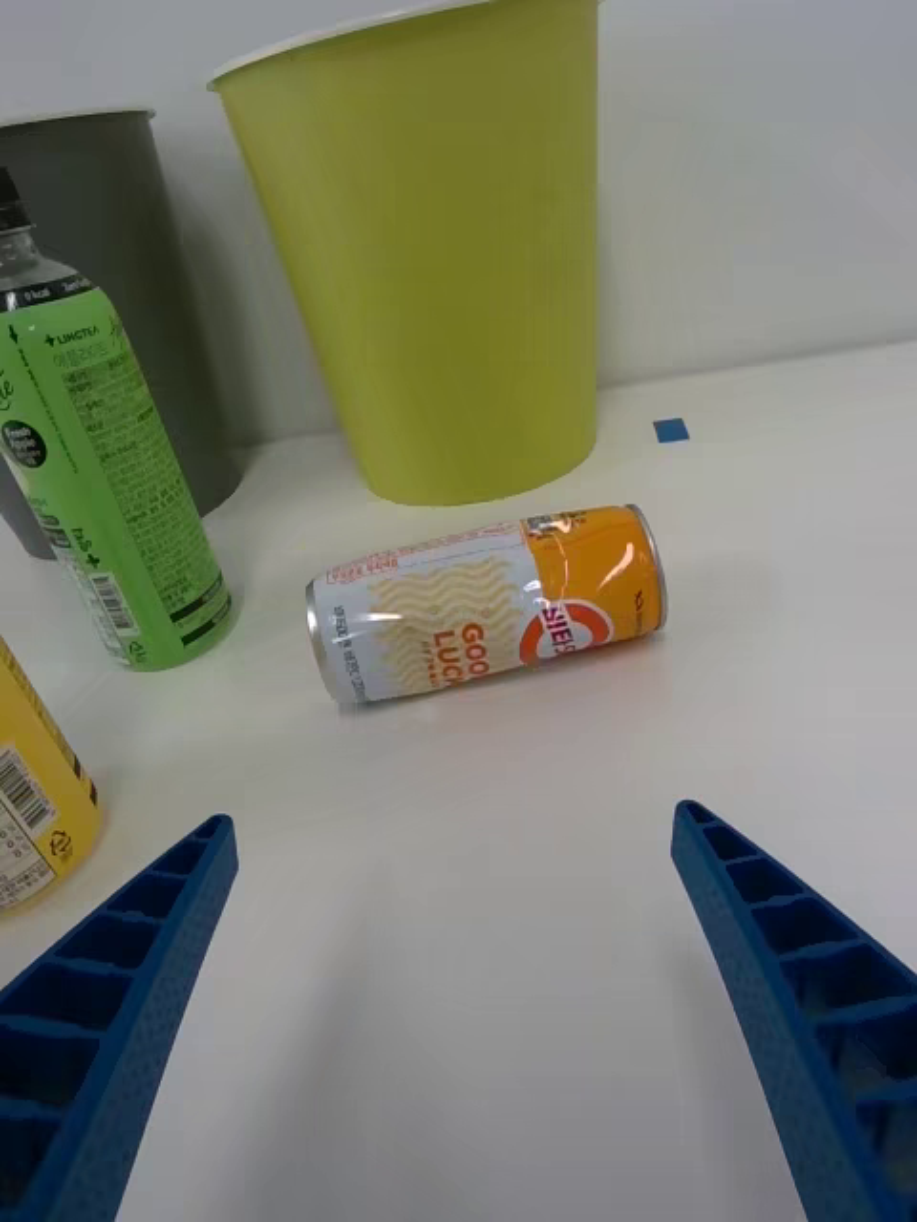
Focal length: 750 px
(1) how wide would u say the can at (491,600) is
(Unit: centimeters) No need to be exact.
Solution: Approx. 6 cm
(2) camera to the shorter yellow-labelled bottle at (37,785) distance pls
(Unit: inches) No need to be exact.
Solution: Approx. 9 in
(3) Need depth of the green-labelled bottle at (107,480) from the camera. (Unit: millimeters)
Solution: Approx. 300 mm
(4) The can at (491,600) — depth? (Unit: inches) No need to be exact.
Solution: Approx. 11 in
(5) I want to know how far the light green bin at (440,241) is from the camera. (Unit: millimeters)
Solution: Approx. 354 mm
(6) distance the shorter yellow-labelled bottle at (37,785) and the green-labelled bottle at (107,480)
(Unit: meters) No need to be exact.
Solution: Approx. 0.13 m
